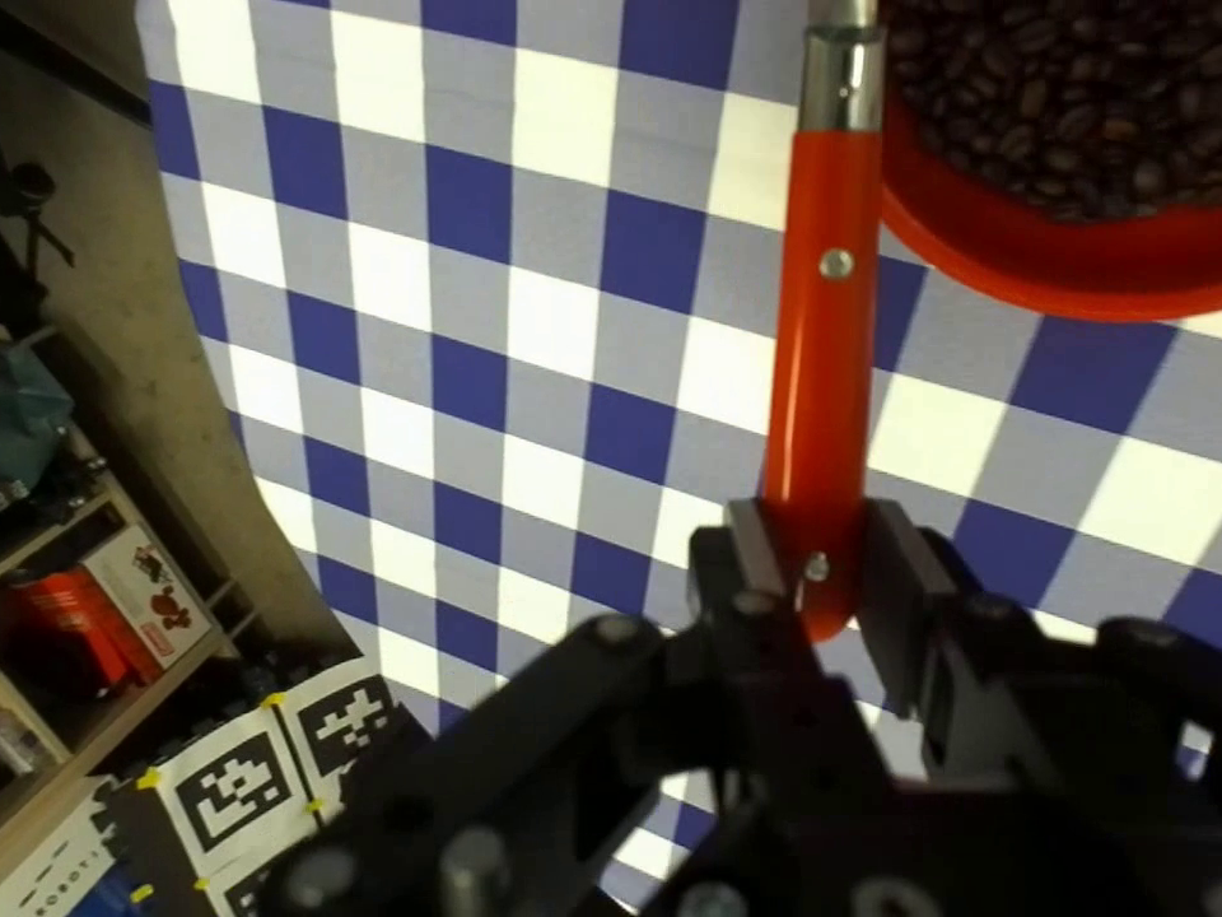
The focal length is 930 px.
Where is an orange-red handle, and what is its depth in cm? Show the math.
Position in the image: (833, 218)
Edge pixels: (774, 382), (869, 388)
Size in the image = sqrt((869 - 774)^2 + (388 - 382)^2) = 95 px
Actual size ≈ 1.6 cm
Distance from the camera = focal length * actual size / size in the image = 930 * 1.6 / 95 = 15.7 cm
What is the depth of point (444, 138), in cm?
37.5
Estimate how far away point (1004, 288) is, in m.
0.265
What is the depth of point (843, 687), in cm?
10.4
